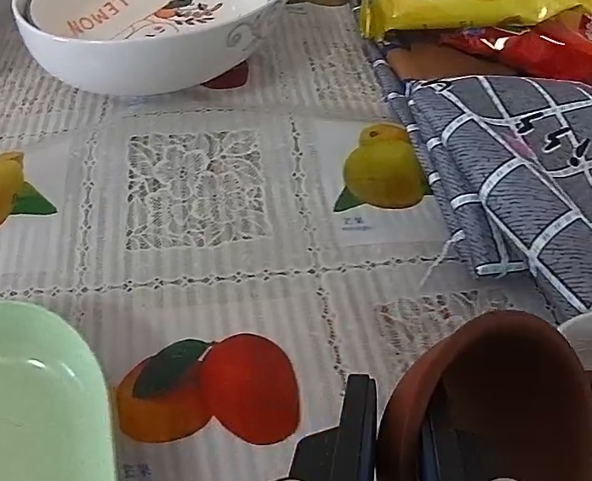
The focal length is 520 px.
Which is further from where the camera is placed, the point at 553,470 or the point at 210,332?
the point at 210,332

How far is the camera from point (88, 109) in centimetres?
32.6

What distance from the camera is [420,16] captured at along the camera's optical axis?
0.36m

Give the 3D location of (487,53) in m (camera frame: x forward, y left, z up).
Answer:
(0.389, -0.152, 0.156)

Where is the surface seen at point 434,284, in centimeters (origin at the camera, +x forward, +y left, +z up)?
(27.0, -7.3, -2.3)

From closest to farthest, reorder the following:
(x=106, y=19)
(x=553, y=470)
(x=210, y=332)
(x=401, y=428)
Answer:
(x=401, y=428)
(x=553, y=470)
(x=210, y=332)
(x=106, y=19)

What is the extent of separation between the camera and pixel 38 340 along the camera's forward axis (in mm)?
201

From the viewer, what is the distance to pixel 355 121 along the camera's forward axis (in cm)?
33.5

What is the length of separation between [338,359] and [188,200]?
0.397ft

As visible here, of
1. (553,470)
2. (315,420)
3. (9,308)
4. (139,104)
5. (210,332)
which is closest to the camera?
(553,470)

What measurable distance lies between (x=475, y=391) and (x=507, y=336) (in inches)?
0.81

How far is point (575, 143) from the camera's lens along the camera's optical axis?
298 millimetres

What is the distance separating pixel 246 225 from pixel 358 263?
2.49 inches

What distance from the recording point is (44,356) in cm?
20.4

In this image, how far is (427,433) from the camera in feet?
0.30

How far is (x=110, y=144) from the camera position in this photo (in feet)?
0.97

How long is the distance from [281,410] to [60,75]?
0.24m

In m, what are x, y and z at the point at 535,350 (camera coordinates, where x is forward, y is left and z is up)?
(0.122, -0.061, -0.028)

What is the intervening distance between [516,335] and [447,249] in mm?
170

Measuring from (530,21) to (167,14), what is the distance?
0.917ft

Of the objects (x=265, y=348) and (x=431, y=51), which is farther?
(x=431, y=51)

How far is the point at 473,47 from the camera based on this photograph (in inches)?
15.37

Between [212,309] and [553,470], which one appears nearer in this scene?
[553,470]
